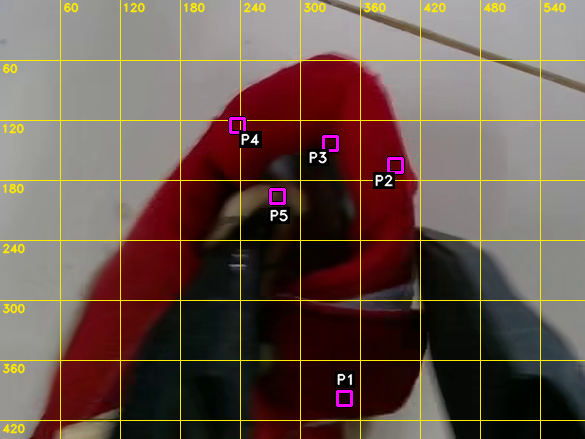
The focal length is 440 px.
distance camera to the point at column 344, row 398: 3.2in.
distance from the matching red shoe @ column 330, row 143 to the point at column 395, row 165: 0.6in.
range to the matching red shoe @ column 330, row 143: 3.7in.
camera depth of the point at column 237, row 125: 3.7in.
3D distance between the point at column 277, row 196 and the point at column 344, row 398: 1.7in.
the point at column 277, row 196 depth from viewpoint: 3.7in.
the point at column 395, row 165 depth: 3.3in.
